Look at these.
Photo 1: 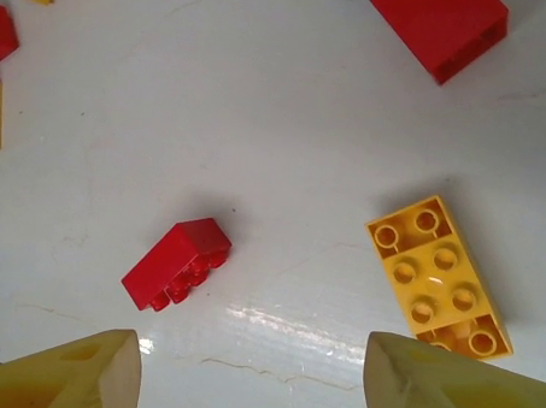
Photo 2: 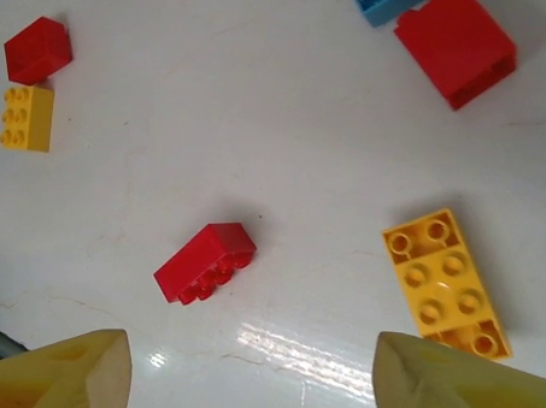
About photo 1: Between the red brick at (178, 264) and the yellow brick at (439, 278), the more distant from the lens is the red brick.
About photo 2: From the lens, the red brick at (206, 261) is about 0.245 meters away.
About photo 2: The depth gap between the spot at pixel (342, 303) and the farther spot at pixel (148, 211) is 0.061 meters.
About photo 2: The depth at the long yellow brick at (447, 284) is 0.203 meters.
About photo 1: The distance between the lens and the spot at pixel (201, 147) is 0.250 meters.
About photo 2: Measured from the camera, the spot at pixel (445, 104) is 0.223 meters away.
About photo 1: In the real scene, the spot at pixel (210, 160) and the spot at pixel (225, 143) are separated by 0.013 meters, point to point.
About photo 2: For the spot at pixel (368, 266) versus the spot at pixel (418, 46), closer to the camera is the spot at pixel (418, 46).
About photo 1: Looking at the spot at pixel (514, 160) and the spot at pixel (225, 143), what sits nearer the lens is the spot at pixel (514, 160).
